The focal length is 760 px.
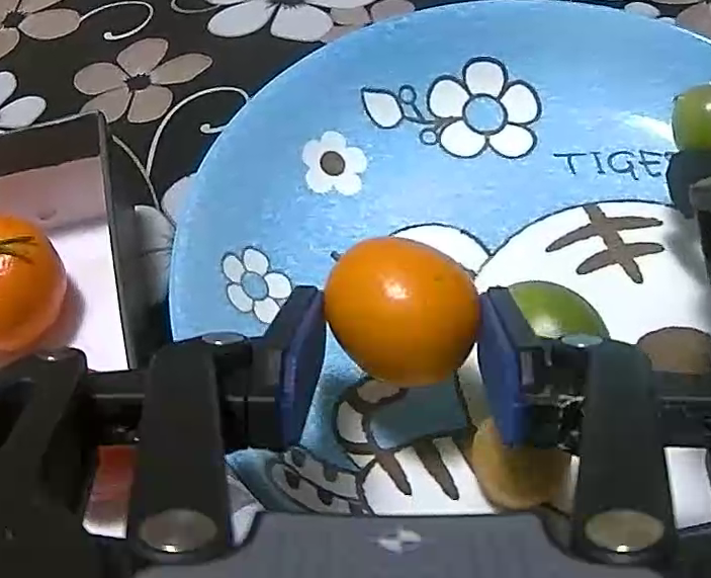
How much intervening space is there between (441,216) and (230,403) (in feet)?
0.442

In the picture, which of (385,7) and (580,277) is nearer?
(580,277)

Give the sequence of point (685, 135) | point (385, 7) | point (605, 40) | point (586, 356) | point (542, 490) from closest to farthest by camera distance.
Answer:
point (586, 356) < point (542, 490) < point (685, 135) < point (605, 40) < point (385, 7)

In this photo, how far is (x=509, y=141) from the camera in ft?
0.803

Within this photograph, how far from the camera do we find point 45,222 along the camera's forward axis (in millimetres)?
225

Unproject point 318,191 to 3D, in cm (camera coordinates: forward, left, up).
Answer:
(23.0, 1.1, 2.9)

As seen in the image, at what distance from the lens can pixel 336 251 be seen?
0.222 m

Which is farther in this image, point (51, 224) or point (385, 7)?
point (385, 7)

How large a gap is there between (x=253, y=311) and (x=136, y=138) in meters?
0.103

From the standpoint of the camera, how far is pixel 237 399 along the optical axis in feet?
0.358

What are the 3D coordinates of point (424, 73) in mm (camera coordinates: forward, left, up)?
(247, -23, 72)

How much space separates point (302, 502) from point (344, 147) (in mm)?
123

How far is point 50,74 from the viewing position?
289 mm

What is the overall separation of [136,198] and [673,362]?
0.176m

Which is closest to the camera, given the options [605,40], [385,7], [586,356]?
[586,356]

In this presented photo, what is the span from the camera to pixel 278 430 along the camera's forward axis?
111 mm

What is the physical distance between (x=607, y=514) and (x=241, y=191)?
0.161 m

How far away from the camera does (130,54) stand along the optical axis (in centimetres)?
29.5

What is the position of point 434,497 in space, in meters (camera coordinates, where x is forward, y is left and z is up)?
(0.175, -0.018, -0.050)

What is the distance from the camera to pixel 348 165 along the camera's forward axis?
0.236 meters

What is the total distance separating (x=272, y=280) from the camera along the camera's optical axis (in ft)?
0.687

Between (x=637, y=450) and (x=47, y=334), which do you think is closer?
(x=637, y=450)
